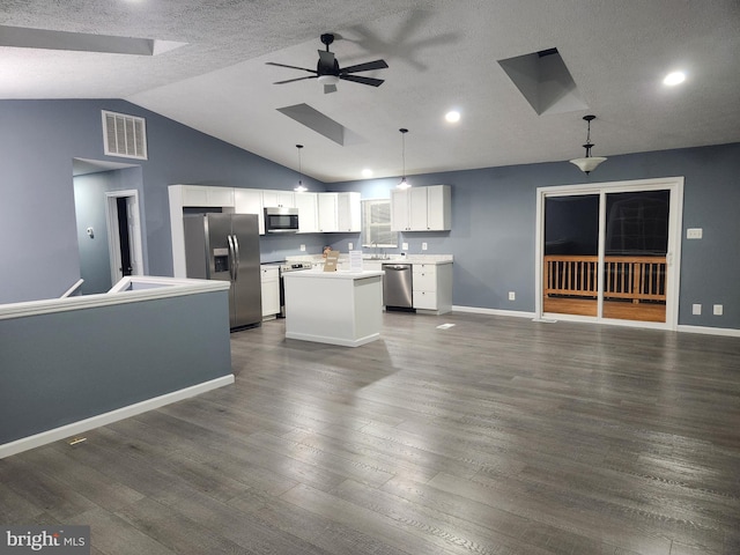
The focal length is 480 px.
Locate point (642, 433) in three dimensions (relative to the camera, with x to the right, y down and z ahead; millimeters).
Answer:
(1794, 1024, 3182)

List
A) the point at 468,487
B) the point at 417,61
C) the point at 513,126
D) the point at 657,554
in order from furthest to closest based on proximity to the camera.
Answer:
the point at 513,126 > the point at 417,61 > the point at 468,487 > the point at 657,554

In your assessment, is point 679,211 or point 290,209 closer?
point 679,211

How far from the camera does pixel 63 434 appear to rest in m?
3.23

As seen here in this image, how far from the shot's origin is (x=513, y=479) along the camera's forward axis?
2.62m

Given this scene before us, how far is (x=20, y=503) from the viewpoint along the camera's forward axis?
8.03 ft

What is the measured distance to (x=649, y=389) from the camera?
13.2 ft

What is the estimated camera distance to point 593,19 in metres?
3.66

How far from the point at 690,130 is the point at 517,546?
5297 mm

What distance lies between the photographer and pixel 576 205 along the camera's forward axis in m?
7.70

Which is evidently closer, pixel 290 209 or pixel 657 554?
pixel 657 554

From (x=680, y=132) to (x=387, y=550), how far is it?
5.66 m

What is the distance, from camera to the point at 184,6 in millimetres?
3051

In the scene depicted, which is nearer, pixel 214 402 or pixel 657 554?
pixel 657 554

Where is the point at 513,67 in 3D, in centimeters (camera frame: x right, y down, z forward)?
(142, -208, 478)

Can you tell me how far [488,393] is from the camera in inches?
157

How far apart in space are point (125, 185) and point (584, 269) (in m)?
7.08

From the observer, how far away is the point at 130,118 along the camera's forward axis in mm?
6109

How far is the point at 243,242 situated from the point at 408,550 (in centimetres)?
529

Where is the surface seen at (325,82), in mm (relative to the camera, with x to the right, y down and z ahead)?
(-347, -1520, 3768)

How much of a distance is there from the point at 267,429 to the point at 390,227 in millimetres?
5818

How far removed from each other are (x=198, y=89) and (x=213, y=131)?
4.67 feet

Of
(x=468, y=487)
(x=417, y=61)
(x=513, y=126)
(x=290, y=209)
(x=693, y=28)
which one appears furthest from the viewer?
(x=290, y=209)
